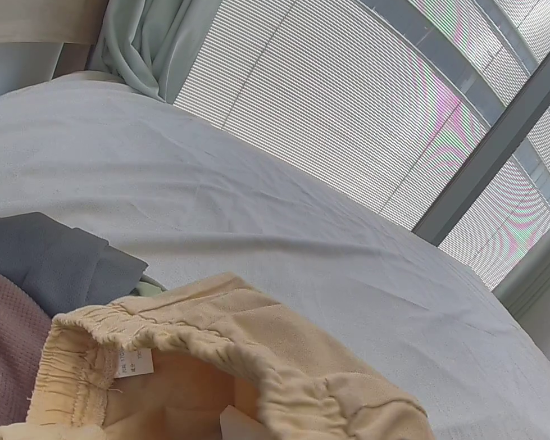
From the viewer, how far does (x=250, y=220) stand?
1.629 feet

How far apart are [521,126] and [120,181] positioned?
156.7 cm

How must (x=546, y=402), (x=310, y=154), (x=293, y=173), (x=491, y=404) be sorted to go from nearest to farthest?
(x=491, y=404) < (x=546, y=402) < (x=293, y=173) < (x=310, y=154)

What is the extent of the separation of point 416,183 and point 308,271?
1100mm

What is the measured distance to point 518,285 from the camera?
1.395 meters

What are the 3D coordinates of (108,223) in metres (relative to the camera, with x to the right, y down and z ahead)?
(-0.185, -0.003, 0.319)

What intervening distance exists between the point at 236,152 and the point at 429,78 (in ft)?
2.851

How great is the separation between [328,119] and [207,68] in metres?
0.483

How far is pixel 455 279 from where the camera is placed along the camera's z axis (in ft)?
3.120

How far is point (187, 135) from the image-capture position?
76.7 cm

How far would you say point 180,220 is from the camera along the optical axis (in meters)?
0.397

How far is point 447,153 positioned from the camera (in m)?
1.250

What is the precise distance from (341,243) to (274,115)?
2.278ft

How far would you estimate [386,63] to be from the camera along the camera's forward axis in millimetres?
1058

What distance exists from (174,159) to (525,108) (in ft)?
5.005

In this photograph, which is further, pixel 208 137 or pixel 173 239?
pixel 208 137

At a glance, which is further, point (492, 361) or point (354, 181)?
point (354, 181)

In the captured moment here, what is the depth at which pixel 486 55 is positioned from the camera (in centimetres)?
103.9

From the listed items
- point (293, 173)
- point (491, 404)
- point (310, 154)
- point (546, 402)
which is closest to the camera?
point (491, 404)

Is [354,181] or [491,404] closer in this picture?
[491,404]

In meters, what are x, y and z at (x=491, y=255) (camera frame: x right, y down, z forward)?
(1.294, 0.161, 1.438)

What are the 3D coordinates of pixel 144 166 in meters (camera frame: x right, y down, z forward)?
(-0.215, -0.093, 0.488)

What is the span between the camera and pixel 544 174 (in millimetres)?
1213
